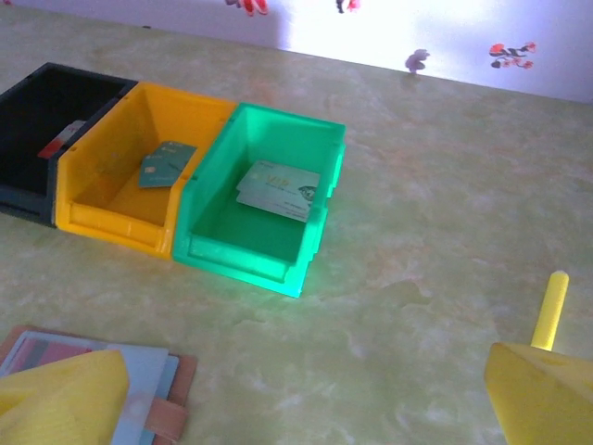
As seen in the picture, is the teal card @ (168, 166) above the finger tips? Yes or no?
Yes.
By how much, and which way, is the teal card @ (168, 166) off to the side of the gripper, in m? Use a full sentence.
The horizontal offset in the image from the tool tip to the teal card @ (168, 166) is 0.156m to the left.
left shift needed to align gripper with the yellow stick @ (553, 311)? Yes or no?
No
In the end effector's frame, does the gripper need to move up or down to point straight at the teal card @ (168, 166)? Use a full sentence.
In the tool frame, the vertical direction toward the teal card @ (168, 166) is down.
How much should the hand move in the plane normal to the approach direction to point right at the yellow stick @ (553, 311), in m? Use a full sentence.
To center the yellow stick @ (553, 311) on the tool axis, the gripper moves 0.237m to the right and 0.143m down.
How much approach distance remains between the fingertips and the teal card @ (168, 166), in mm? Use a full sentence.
The approach-axis offset between the TCP and the teal card @ (168, 166) is 343mm.
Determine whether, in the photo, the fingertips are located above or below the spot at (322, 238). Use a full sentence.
The fingertips appear below the spot at (322, 238) in the photo.
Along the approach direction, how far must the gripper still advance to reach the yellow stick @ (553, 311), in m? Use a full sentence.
Along the gripper's pointing direction, the yellow stick @ (553, 311) lies ahead of the fingertips by 0.201m.
